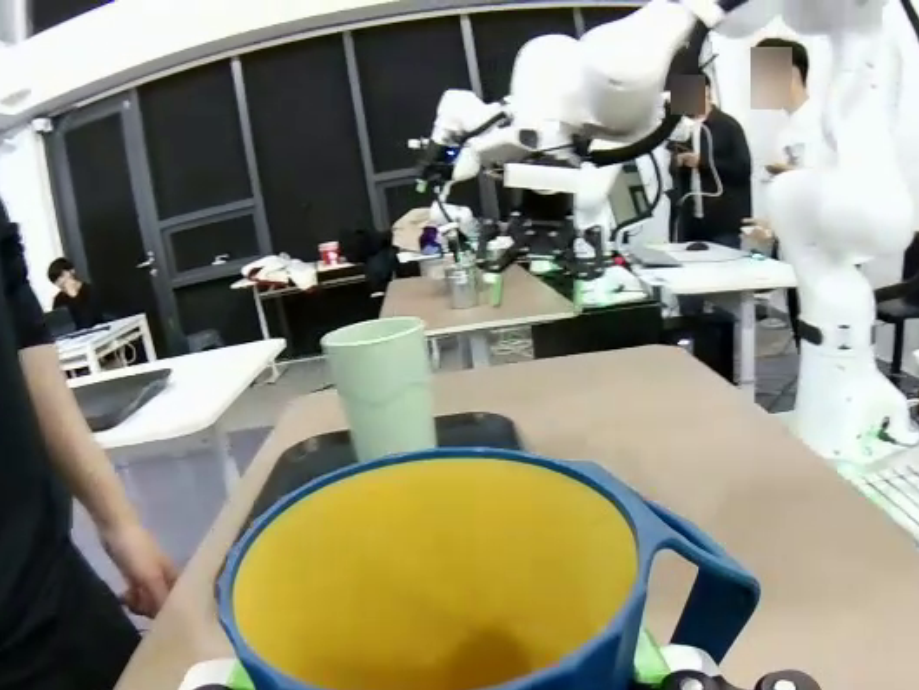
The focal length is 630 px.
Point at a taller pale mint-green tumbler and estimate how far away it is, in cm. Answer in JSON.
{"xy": [376, 357], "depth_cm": 49.1}
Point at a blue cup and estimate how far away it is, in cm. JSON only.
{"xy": [431, 609], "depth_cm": 14.0}
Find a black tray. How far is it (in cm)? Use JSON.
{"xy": [480, 426], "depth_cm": 70.3}
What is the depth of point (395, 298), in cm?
224.5
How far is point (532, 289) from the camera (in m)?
2.107
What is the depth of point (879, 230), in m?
0.613
